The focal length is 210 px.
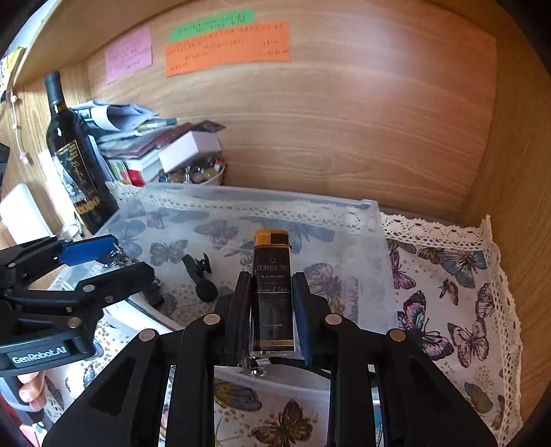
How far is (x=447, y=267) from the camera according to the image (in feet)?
0.638

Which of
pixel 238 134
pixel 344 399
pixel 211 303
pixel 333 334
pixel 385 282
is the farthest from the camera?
pixel 238 134

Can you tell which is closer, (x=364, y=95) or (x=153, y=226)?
(x=364, y=95)

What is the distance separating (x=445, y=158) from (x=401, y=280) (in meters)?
0.203

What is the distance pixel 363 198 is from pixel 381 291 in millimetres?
231

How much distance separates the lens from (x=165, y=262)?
0.224 meters

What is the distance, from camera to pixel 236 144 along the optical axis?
319 millimetres

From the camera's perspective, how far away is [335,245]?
0.777ft

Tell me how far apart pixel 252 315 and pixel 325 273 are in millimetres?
126

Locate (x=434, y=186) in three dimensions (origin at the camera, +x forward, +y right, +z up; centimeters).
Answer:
(25.8, 25.9, 6.5)

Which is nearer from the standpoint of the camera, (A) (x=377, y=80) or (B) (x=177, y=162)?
(A) (x=377, y=80)

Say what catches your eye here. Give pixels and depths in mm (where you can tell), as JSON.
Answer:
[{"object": "black lighter", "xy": [272, 261], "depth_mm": 122}, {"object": "dark wine bottle", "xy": [74, 162]}]

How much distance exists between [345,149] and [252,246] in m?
0.189

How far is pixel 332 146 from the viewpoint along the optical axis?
0.919 ft

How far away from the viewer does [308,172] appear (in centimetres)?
31.8

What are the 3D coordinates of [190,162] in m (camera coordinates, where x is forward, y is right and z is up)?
(0.286, -0.118, 0.096)

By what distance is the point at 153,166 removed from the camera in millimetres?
285

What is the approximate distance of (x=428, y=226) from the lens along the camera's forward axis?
0.225 m
